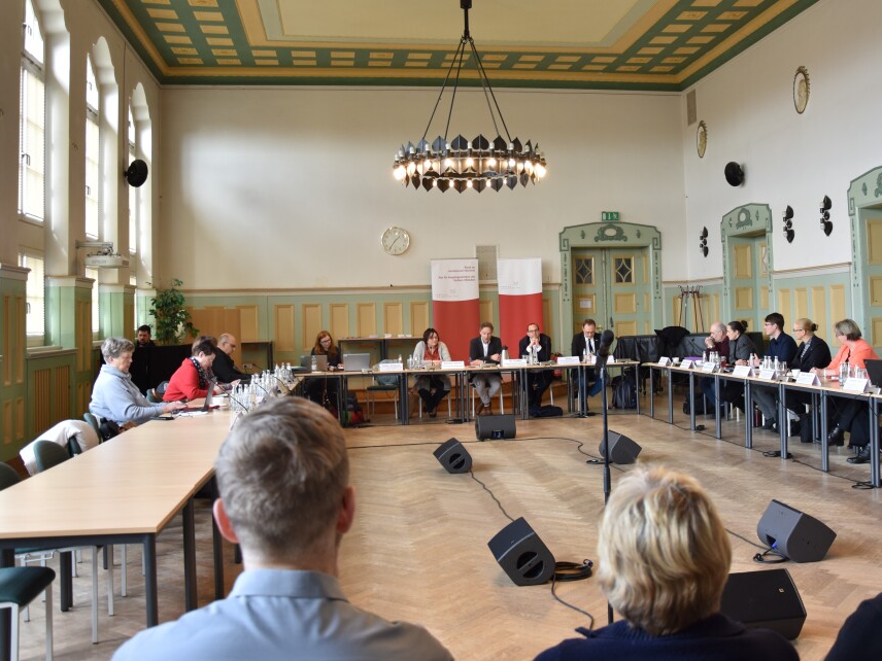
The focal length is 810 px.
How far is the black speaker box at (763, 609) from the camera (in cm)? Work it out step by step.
Endpoints: (720, 609), (806, 609)
Actual span ≈ 33.8 cm
Span in the image = 806 - 720 = 86 px
Distance = focal length * actual span / span in the image = 810 * 33.8 / 86 = 318.3 cm
